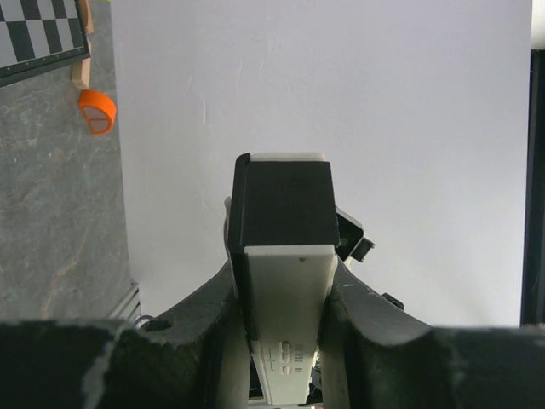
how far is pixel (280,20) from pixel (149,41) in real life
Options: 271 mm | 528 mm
271 mm
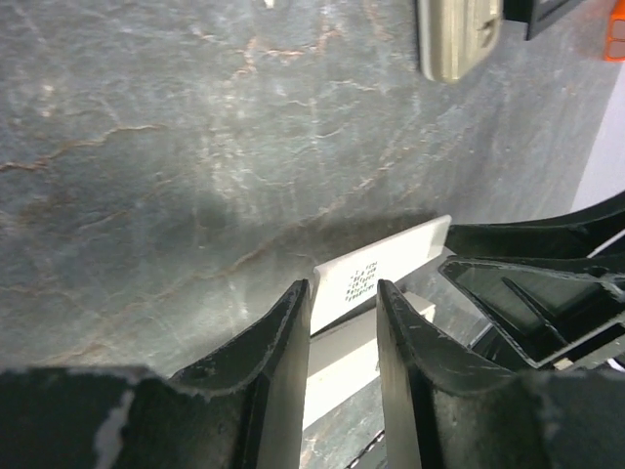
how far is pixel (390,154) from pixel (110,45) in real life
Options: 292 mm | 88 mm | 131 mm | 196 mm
131 mm
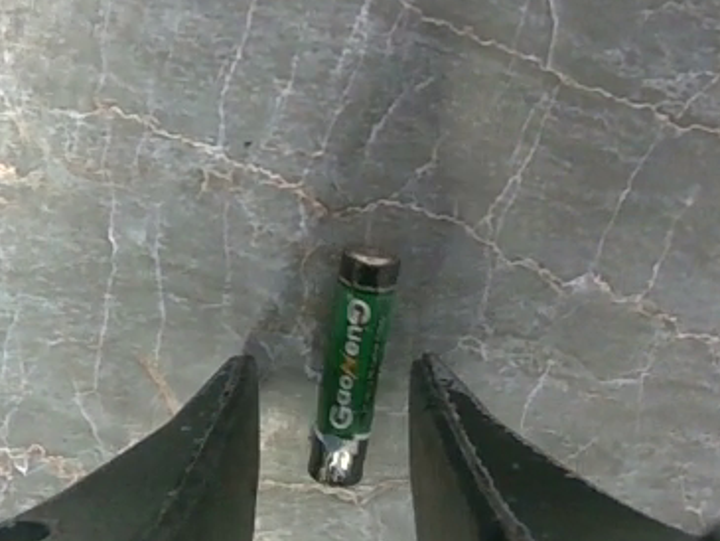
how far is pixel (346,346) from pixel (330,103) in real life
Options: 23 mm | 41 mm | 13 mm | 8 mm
41 mm
